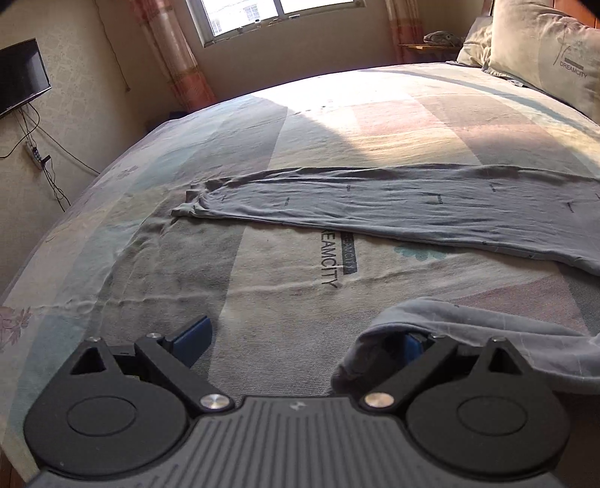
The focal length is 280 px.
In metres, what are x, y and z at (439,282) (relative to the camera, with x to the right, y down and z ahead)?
(0.127, 0.026, 0.226)

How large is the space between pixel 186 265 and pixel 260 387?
0.630ft

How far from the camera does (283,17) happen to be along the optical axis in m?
1.69

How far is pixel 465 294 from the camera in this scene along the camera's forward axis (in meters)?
0.21

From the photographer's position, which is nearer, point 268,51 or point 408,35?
point 408,35

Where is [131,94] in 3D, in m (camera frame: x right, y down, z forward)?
(-1.427, -1.373, 1.822)

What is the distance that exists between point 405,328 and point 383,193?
25.3 centimetres

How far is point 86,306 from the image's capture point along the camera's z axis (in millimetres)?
332

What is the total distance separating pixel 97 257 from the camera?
42.3cm

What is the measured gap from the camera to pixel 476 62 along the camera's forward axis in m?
0.90

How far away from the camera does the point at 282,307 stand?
0.822ft

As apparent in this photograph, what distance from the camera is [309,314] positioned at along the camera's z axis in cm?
23.8

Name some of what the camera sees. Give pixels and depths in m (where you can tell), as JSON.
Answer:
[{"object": "patterned sheet", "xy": [262, 300], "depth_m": 0.261}, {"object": "window", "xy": [277, 14]}, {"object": "wall television", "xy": [18, 75]}]

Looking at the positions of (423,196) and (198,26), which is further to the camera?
(198,26)

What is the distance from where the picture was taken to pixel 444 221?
274 mm

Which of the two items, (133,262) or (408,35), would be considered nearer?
(133,262)

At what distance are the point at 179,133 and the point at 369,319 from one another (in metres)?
1.05

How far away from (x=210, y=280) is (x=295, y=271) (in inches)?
3.75
